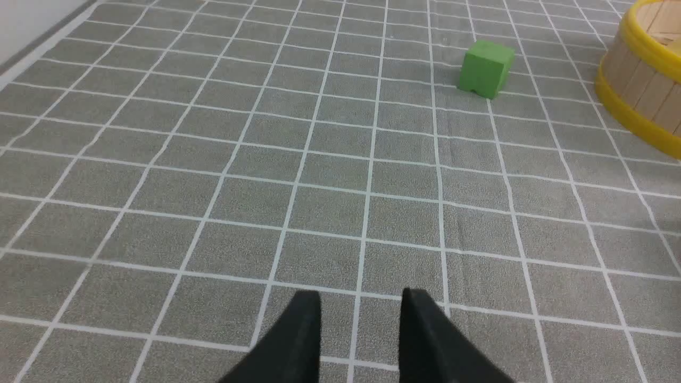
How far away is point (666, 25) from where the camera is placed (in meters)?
0.486

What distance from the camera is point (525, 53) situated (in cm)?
50.1

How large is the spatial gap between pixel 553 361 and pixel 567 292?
0.049m

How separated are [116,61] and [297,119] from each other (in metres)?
0.173

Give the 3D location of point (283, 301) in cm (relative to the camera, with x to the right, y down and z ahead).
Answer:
(-3.1, 5.4, 25.0)

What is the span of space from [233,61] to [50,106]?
0.494 feet

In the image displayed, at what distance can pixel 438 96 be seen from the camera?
0.421 m

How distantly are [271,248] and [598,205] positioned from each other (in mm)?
223

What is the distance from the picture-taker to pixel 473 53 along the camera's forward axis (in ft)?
1.351

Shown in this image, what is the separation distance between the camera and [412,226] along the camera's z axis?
0.298m

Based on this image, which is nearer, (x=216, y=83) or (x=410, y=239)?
(x=410, y=239)

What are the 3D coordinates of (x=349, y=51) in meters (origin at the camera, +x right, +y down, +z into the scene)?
(0.006, -0.142, 0.468)

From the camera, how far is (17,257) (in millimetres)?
256

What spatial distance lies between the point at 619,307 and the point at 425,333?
22.6cm

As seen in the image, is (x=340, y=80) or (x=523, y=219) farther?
(x=340, y=80)

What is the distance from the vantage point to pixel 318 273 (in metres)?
0.265

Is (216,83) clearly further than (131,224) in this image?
Yes

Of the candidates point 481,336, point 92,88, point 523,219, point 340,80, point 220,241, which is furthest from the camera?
point 340,80

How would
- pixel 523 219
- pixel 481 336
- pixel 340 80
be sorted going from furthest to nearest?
pixel 340 80 > pixel 523 219 > pixel 481 336

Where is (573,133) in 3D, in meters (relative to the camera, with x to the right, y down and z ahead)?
(0.188, -0.053, 0.395)

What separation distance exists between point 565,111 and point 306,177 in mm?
246

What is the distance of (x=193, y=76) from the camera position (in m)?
0.409

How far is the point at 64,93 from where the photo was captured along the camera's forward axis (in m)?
0.373
